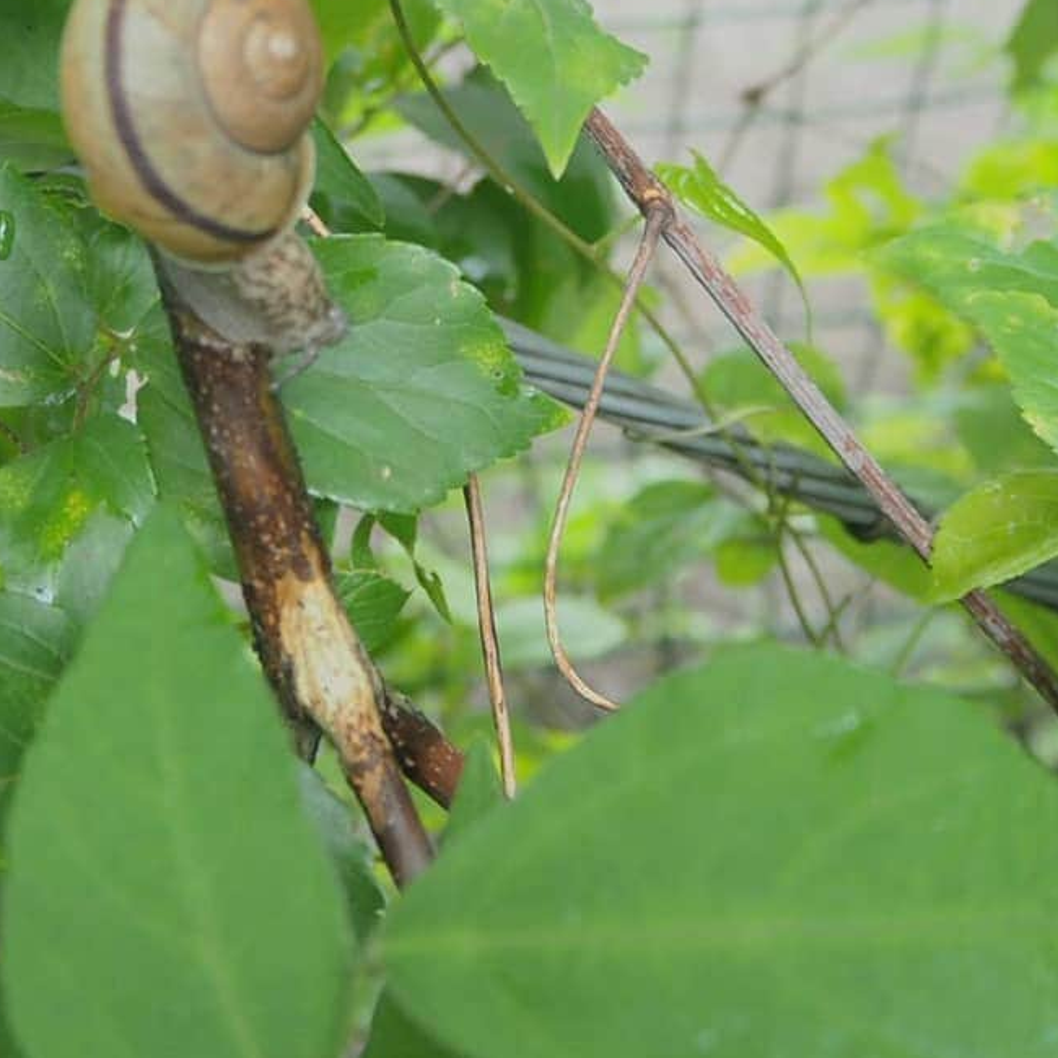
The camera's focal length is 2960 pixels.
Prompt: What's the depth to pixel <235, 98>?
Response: 10.2 inches.

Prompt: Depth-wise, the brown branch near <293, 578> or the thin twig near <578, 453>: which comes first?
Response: The brown branch.

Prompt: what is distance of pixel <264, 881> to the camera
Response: 9.1 inches.

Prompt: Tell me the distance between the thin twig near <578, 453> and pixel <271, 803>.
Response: 4.0 inches.

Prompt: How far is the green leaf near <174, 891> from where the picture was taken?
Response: 9.1 inches.

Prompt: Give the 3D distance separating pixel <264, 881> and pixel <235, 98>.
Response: 2.7 inches.

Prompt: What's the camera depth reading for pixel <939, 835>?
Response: 9.3 inches.

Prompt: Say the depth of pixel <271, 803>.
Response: 9.2 inches.

